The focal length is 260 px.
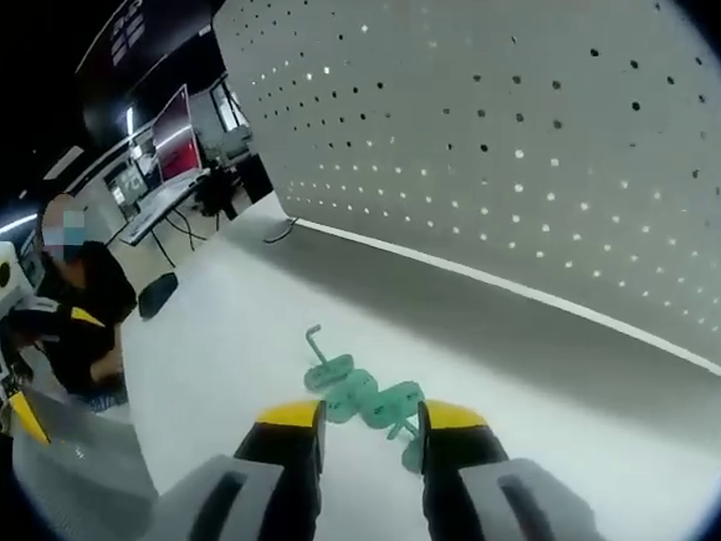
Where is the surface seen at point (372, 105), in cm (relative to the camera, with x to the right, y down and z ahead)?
(0.9, -13.4, 18.3)

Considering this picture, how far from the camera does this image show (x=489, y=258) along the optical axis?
21.1 centimetres

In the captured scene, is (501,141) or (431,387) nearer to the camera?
(501,141)

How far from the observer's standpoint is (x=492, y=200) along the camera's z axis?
17.4 centimetres

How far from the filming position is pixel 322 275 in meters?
0.298

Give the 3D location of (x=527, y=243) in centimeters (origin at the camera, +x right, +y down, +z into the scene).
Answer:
(12.9, -2.2, 17.4)

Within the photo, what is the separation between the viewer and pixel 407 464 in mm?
134

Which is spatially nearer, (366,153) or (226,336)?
(366,153)

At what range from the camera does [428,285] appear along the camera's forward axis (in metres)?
0.246

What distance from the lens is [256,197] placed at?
241.1cm

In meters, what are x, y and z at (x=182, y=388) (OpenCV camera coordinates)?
(-0.199, 0.128, 0.220)

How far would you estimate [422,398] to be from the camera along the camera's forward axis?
0.544 ft

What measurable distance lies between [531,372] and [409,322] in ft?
0.365

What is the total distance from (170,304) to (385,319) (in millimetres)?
358

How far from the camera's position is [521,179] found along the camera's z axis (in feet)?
0.481

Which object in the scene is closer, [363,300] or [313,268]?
[363,300]

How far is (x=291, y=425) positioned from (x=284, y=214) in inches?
16.58

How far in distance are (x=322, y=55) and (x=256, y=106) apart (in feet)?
0.475

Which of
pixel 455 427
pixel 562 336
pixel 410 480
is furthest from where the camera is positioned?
pixel 562 336

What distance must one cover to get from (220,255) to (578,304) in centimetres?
49.9

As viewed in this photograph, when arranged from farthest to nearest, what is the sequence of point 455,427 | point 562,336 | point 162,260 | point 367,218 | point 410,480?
point 162,260 > point 367,218 > point 562,336 > point 410,480 > point 455,427

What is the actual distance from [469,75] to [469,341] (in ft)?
0.636

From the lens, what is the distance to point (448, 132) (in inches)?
6.35
